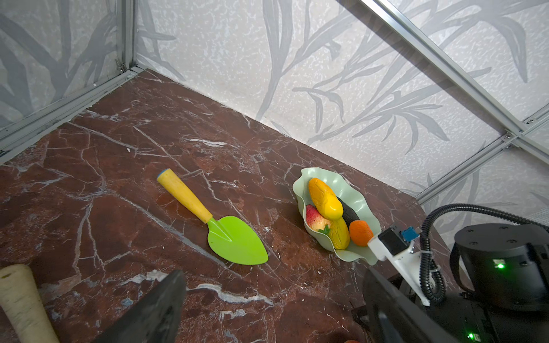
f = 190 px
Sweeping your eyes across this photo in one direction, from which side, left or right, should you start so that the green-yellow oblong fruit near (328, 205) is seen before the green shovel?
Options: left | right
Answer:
right
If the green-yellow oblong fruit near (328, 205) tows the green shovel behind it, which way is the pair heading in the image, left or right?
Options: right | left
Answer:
right
